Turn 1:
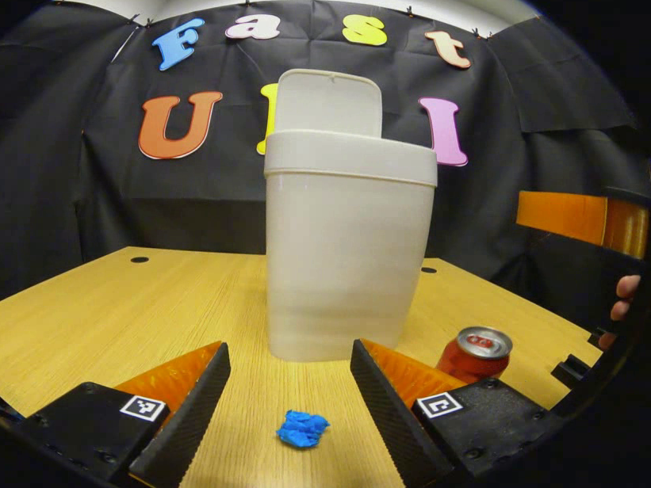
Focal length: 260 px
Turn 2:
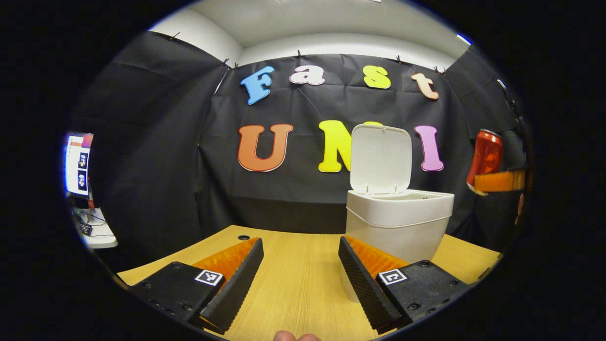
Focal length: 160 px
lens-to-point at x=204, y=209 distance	732 millimeters
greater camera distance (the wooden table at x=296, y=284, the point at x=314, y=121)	the point at x=314, y=121
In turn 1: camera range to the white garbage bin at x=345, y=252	244 millimeters
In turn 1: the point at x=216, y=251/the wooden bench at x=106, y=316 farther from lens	the point at x=216, y=251
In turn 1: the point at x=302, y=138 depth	205 millimeters
